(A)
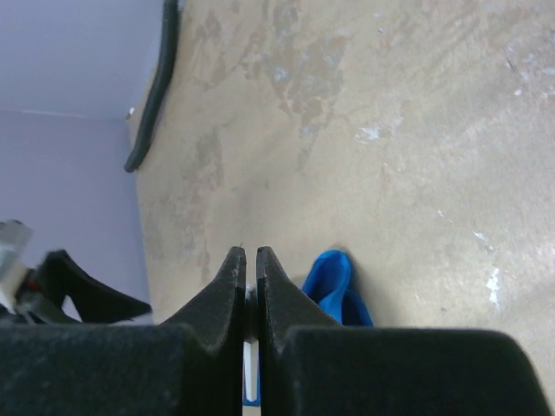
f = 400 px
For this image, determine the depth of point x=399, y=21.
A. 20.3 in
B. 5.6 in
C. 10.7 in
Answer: C
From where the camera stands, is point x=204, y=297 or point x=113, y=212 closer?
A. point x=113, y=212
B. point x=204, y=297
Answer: B
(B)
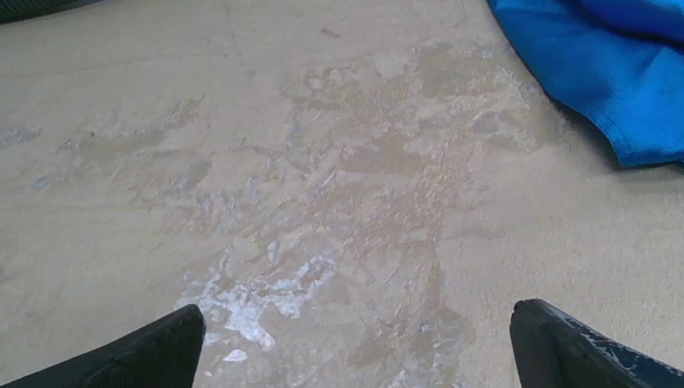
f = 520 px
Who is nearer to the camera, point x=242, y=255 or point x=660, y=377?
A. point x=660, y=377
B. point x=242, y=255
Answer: A
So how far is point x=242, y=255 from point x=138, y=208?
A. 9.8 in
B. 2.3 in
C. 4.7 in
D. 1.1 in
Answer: B
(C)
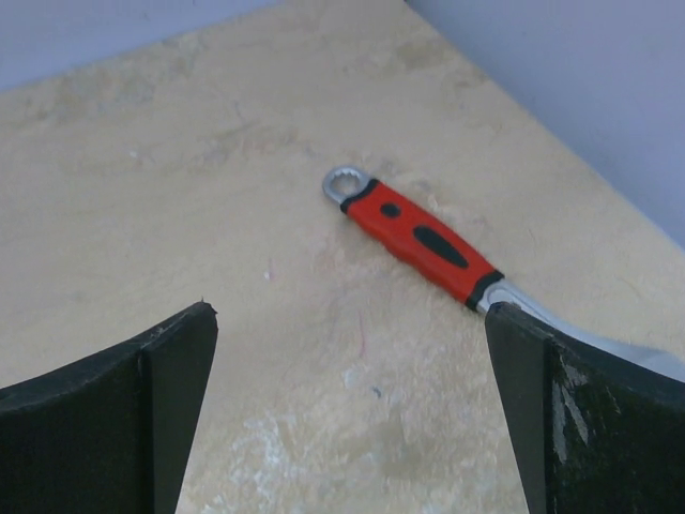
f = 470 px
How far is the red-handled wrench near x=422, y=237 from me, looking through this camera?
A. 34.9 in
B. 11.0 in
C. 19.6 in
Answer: B
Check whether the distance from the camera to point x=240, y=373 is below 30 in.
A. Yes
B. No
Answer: A
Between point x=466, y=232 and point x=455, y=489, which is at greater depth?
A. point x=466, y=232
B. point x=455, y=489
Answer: A
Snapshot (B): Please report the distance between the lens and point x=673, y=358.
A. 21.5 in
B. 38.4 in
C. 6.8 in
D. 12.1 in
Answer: C
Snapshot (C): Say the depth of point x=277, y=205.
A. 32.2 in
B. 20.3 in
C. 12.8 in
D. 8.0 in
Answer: C
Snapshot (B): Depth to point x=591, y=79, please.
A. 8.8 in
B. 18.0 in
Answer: A
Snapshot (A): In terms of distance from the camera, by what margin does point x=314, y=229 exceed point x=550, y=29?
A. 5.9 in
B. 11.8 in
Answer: A
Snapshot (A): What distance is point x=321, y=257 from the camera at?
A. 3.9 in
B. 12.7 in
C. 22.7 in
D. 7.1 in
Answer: B
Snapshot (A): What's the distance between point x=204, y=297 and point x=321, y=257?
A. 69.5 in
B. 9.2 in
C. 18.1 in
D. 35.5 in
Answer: B
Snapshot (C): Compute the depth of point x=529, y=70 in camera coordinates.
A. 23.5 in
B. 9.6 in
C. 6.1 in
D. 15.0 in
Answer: D
